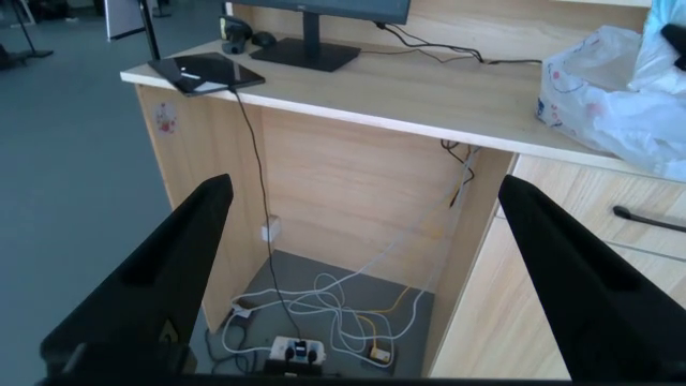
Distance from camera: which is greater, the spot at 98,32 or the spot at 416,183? The spot at 98,32.
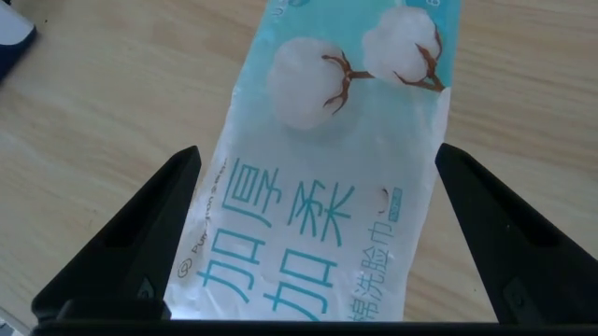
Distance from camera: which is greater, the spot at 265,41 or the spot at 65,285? The spot at 265,41.
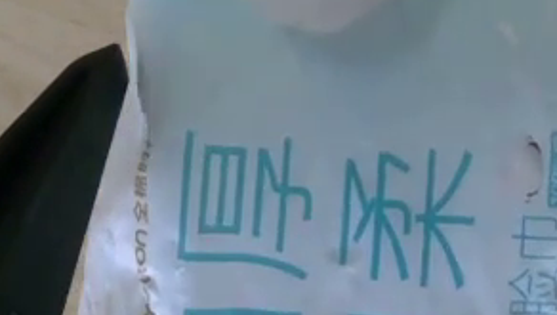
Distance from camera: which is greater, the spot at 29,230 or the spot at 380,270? The spot at 380,270.
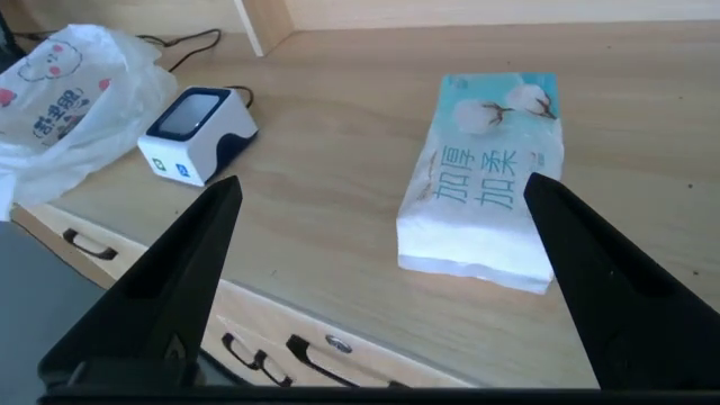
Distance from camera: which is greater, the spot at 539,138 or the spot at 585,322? The spot at 539,138.
